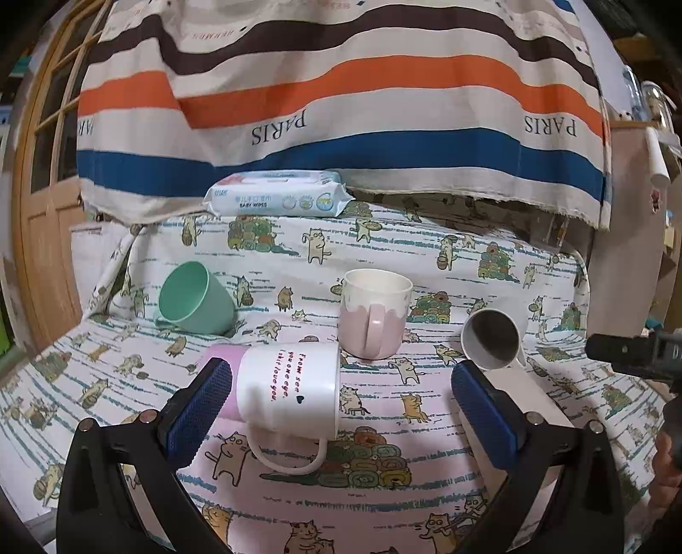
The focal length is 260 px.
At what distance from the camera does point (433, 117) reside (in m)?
0.334

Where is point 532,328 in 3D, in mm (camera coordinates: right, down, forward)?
(388, 89, 421)

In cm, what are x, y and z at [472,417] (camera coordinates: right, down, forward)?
(5.1, 5.1, 8.3)

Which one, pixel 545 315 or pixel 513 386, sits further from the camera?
pixel 545 315

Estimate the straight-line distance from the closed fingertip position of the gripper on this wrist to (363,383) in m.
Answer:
0.152

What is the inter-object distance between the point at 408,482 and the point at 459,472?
45mm

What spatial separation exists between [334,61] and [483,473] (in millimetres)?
572

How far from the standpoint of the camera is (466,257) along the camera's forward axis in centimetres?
37.8

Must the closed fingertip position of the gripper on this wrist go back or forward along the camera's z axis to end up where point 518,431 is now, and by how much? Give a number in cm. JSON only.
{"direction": "back", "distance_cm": 7.5}

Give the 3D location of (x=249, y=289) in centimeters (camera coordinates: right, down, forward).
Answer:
(-13.6, 0.6, 37.9)

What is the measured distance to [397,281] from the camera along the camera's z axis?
32.8cm

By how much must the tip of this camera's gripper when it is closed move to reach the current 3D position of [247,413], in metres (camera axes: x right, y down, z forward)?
(-0.065, 0.057, 0.033)

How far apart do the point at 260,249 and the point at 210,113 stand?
0.250 meters

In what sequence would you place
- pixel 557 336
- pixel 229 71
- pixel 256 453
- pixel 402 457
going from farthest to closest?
pixel 557 336 > pixel 229 71 > pixel 402 457 > pixel 256 453

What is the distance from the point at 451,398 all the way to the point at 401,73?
462 mm

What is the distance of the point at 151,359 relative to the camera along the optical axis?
24.7cm

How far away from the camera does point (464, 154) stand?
12.98 inches

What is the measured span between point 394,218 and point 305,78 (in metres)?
0.303

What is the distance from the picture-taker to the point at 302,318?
0.383m

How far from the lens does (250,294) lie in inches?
15.07

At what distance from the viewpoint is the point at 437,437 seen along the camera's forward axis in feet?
0.626

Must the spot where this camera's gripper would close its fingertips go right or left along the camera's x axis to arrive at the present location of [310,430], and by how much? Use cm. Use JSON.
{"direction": "left", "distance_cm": 2.0}

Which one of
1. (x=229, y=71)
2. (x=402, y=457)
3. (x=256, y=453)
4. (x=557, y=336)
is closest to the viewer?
(x=256, y=453)

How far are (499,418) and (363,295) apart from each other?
0.216 m

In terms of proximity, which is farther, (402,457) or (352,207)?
(352,207)

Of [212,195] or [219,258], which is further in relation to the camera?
[219,258]

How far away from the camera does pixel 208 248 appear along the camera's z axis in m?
0.359
